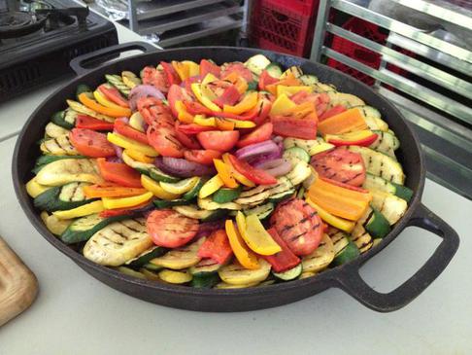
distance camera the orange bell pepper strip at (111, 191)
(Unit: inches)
roughly 32.7 in

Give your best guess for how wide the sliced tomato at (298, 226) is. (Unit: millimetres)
roughly 64 mm

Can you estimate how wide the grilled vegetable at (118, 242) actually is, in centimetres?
roughly 4.5 cm

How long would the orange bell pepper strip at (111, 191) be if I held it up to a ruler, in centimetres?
roughly 7.2 cm

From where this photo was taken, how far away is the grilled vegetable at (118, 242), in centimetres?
roughly 78.7 cm

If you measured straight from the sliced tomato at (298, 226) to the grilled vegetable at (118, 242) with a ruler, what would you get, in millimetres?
roughly 201 mm

